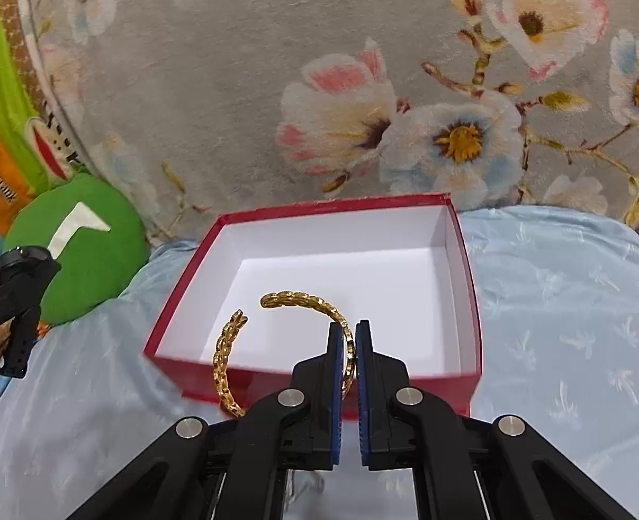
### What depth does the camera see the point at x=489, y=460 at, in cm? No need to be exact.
about 6 cm

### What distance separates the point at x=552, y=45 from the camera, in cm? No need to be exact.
about 26 cm

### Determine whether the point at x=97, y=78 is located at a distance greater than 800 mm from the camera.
no

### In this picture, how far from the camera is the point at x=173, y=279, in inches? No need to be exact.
about 22 in

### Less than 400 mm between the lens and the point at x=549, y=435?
yes

